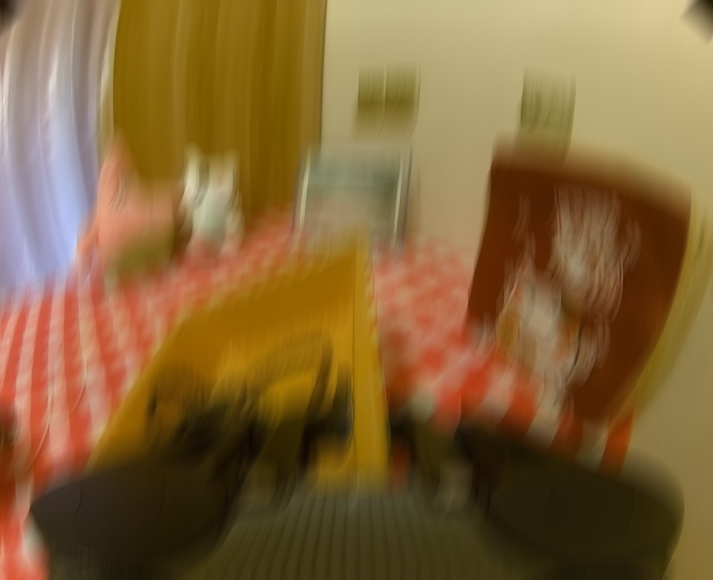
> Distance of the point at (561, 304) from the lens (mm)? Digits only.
266
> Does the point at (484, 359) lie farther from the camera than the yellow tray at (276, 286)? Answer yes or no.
Yes.
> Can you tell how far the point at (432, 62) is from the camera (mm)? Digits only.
481
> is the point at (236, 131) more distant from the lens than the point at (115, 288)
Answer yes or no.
Yes.
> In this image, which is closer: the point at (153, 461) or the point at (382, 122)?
point at (153, 461)
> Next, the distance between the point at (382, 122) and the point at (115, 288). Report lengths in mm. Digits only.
613
